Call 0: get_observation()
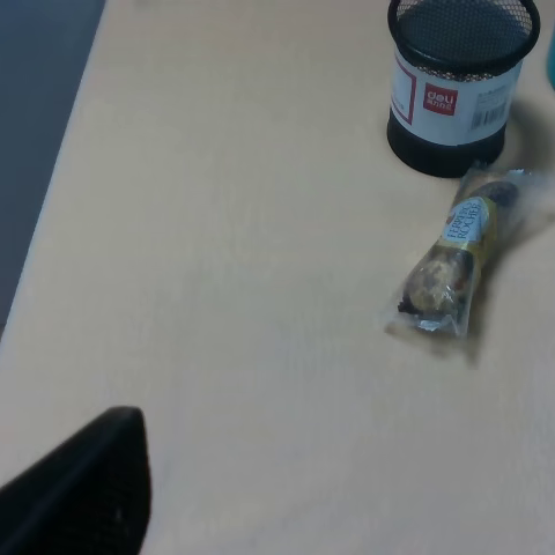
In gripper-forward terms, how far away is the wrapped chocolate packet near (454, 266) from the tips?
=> 10.2 inches
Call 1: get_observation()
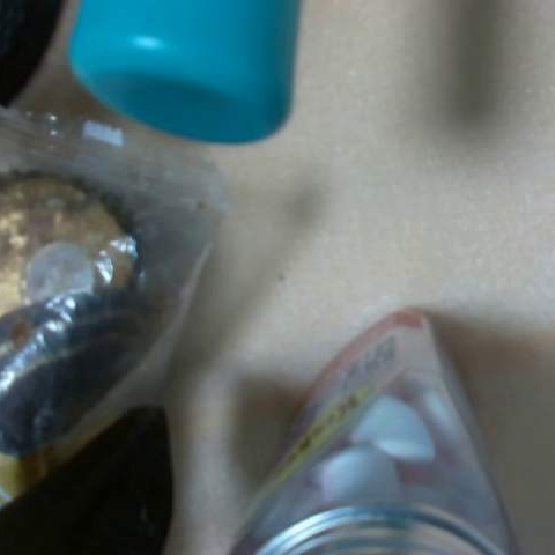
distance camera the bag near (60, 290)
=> 3.8 inches
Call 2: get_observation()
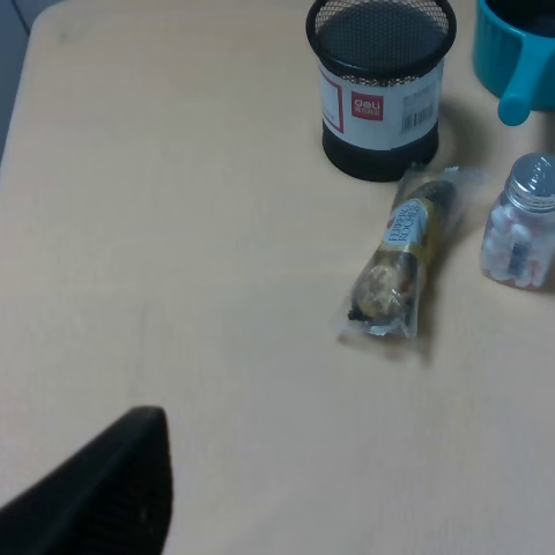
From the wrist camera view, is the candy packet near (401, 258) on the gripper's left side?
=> No
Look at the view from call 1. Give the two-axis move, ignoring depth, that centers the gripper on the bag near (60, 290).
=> Left by 1.7 inches / up by 1.5 inches
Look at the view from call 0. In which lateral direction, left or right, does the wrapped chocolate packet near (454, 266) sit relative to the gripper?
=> Right
